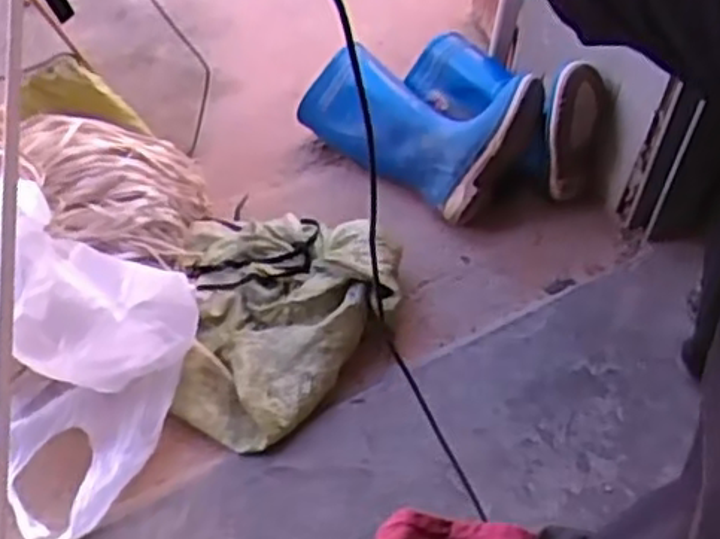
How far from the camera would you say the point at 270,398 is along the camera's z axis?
1.036 metres

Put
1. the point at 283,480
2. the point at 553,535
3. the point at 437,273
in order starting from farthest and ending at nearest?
1. the point at 437,273
2. the point at 283,480
3. the point at 553,535

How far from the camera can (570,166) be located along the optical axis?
1112 millimetres

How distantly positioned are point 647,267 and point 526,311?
16.5 cm

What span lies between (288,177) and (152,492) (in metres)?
0.500

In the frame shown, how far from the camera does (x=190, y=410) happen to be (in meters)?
1.056

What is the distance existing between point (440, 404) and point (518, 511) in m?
0.147

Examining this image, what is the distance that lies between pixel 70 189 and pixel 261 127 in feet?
1.332

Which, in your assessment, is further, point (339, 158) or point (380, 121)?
point (339, 158)

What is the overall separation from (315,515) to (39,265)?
1.374 ft

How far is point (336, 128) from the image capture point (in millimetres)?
1265

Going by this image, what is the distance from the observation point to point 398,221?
1139mm

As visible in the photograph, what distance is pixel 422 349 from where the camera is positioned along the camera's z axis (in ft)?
3.572

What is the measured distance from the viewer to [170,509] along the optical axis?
3.322ft

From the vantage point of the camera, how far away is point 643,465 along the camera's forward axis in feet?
3.272

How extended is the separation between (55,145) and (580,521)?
0.793m

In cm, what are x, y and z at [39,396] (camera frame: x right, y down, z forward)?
(-39.5, 15.7, 107.5)

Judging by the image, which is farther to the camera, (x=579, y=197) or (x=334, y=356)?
(x=579, y=197)

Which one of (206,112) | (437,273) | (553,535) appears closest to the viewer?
(553,535)

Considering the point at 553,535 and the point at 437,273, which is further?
the point at 437,273

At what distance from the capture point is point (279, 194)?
125.8 centimetres

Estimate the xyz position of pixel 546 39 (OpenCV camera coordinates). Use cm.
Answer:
(24.0, -29.7, 110.9)

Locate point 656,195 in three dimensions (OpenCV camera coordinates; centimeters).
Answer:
(36.0, -9.0, 105.5)
